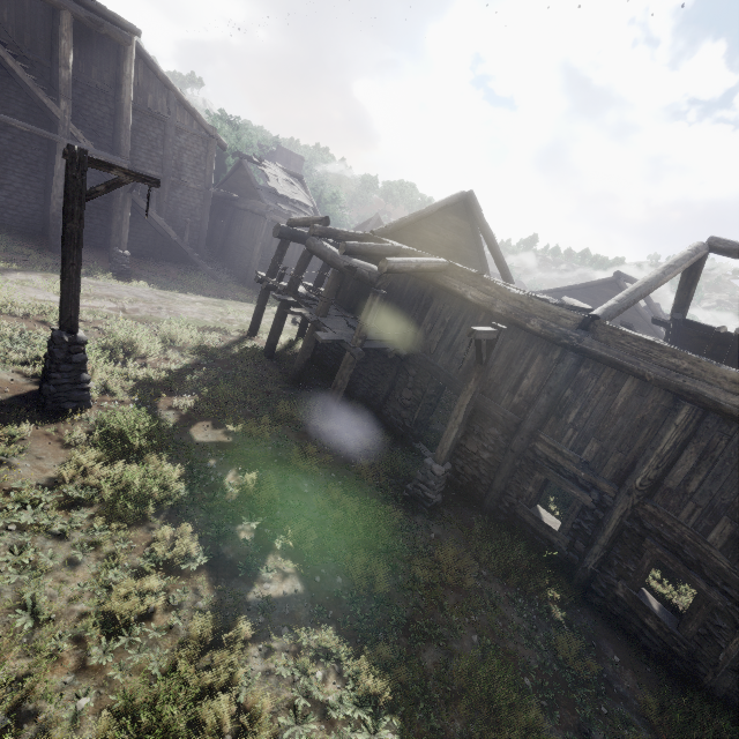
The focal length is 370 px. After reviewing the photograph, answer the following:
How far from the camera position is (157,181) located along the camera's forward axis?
25.2 feet

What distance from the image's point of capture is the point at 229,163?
101ft

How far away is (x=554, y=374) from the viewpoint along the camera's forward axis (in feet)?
29.1

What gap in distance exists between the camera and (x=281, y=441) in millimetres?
9969

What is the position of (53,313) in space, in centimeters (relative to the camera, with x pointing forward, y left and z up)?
(1126, 962, 171)

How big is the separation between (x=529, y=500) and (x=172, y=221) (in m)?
24.4

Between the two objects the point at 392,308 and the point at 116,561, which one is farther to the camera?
the point at 392,308

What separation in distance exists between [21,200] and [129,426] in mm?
17466

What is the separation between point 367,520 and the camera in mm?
7730

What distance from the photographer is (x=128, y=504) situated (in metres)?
6.25

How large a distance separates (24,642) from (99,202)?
22526 millimetres

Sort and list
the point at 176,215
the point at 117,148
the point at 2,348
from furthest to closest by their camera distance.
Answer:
the point at 176,215 > the point at 117,148 > the point at 2,348

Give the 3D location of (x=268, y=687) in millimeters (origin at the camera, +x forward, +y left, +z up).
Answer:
(4766, 1303, -4103)

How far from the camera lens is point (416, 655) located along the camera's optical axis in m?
5.76

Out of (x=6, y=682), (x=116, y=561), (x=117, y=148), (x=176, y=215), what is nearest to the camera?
(x=6, y=682)

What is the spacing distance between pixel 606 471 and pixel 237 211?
2769 cm

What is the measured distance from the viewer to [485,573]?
7.84m

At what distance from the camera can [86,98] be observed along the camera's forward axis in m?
18.0

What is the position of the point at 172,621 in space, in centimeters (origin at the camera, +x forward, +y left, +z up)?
(505, 269, -345)

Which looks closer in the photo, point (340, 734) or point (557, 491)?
point (340, 734)

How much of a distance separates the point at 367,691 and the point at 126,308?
14327 mm

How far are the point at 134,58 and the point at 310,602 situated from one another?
23.5 metres

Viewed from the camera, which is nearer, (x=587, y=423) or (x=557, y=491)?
(x=587, y=423)
